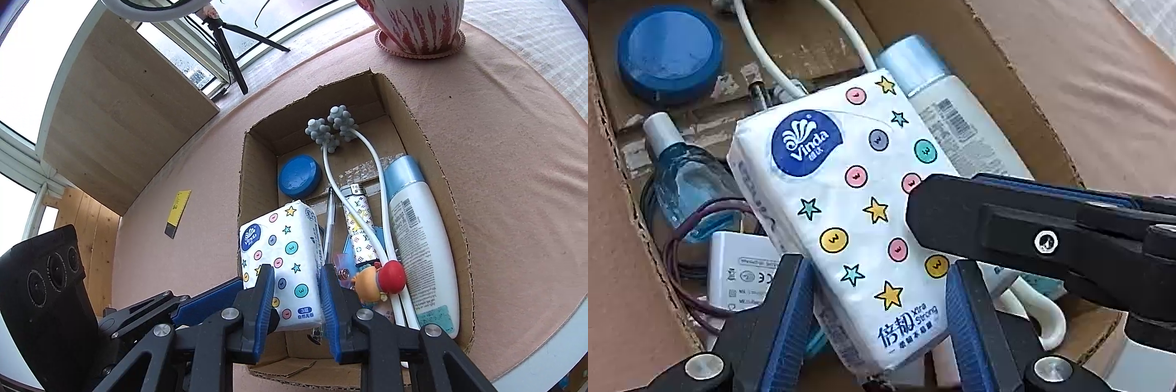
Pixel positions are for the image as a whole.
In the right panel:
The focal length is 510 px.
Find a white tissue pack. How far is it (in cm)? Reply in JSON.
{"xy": [857, 224], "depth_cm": 12.4}
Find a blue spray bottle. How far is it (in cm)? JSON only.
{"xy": [683, 180], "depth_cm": 19.0}
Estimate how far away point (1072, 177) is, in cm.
21.7
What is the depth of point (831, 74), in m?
0.260
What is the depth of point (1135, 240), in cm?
7.8
